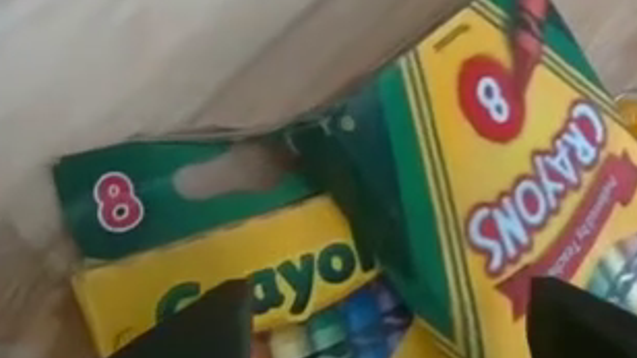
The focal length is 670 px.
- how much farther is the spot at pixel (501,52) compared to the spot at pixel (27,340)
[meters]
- about 0.029 m
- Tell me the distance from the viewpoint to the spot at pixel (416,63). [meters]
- about 0.124 m
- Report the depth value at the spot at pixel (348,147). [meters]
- about 0.116 m
